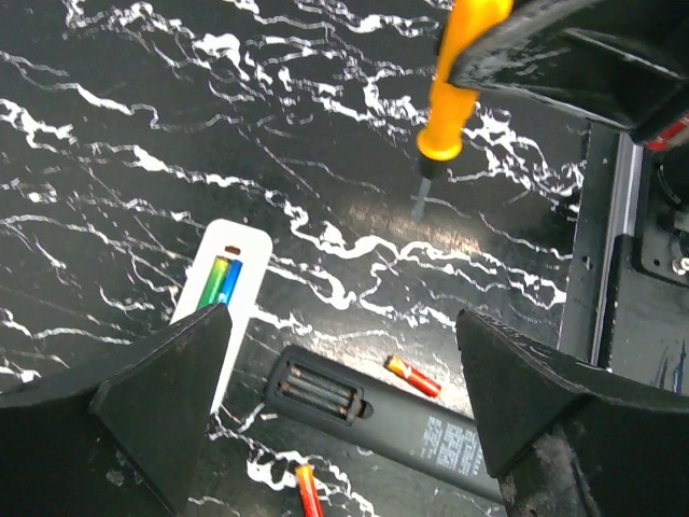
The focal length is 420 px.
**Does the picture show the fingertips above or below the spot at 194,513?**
The fingertips appear above the spot at 194,513 in the picture.

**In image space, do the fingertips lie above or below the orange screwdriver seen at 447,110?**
The fingertips appear below the orange screwdriver seen at 447,110 in the image.

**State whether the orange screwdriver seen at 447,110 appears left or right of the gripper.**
Right, no doubt.

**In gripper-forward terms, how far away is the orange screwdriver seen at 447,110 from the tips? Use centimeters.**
Approx. 6.8cm.

